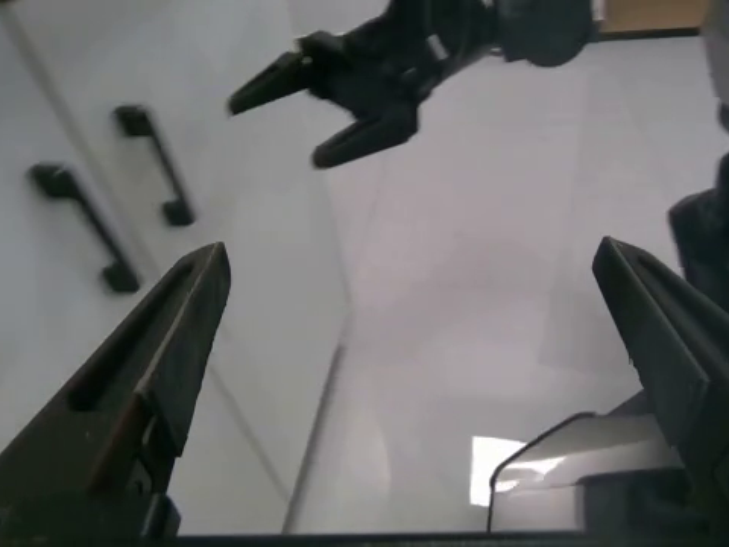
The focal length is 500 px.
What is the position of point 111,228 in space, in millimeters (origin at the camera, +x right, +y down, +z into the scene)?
(-181, -32, 358)

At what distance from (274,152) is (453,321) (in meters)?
0.58

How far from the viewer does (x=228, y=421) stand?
21.56 inches

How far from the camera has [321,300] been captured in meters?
0.84

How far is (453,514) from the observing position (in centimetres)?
77.7

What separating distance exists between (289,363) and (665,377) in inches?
25.68

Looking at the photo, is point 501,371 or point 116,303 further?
point 501,371

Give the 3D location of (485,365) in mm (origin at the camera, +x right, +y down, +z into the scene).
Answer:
(239, 182, 972)

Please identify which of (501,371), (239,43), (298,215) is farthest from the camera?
(501,371)

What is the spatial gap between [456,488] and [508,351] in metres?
0.30

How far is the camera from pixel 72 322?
328 mm

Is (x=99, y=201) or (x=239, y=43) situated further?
(x=239, y=43)

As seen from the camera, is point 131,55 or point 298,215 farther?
point 298,215

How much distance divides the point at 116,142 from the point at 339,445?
0.67 m

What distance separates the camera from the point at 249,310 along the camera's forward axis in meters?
0.58

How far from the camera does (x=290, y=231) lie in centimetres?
69.7

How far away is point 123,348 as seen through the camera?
93mm

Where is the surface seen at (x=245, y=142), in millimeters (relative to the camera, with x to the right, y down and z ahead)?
(-130, -143, 547)

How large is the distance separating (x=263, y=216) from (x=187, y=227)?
164mm

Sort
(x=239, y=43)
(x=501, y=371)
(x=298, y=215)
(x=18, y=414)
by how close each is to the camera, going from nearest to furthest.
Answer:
(x=18, y=414)
(x=239, y=43)
(x=298, y=215)
(x=501, y=371)

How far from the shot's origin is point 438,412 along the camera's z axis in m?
0.91

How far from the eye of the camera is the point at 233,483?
56.4 centimetres

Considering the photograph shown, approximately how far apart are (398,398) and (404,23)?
2.350 ft
